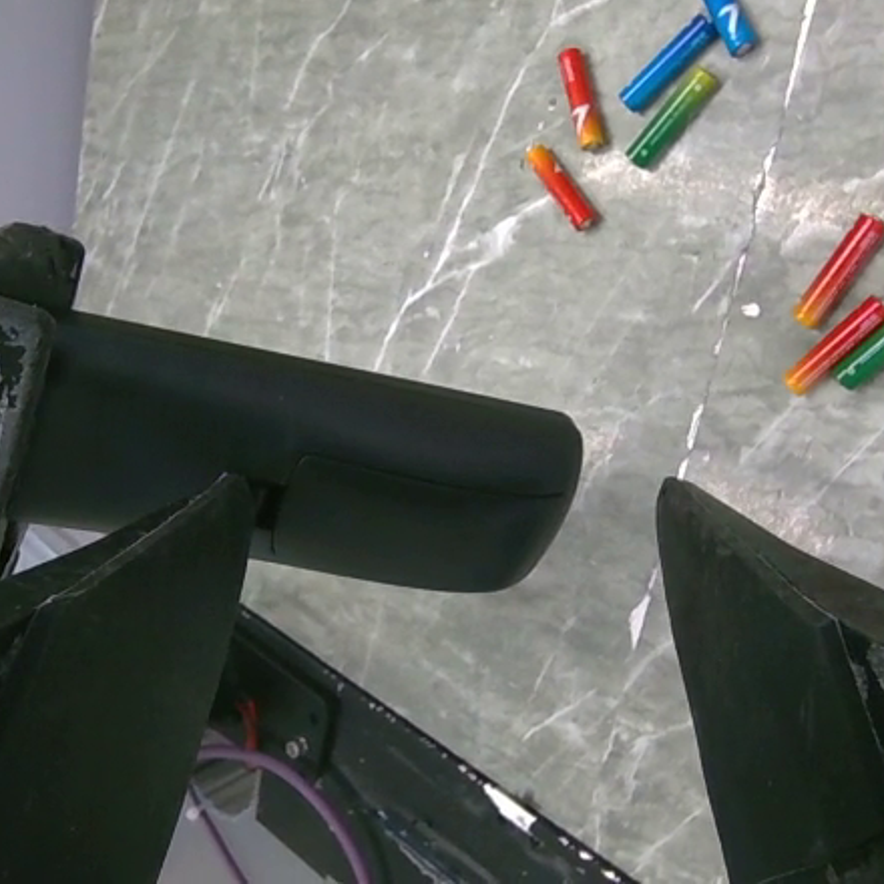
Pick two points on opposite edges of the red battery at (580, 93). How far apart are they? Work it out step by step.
Real size: about 4.5 cm
Endpoints: (569, 48), (594, 148)
Apparent size = sqrt((594 - 569)^2 + (148 - 48)^2) = 103 px
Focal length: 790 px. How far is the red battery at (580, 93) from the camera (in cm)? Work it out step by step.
Distance from the camera = focal length * real size / apparent size = 790 * 4.5 / 103 = 34.5 cm
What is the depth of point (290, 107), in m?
0.449
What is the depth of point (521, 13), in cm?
35.7
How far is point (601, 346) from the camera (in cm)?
34.4
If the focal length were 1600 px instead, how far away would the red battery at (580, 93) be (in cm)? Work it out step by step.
Distance from the camera = focal length * real size / apparent size = 1600 * 4.5 / 103 = 69.9 cm
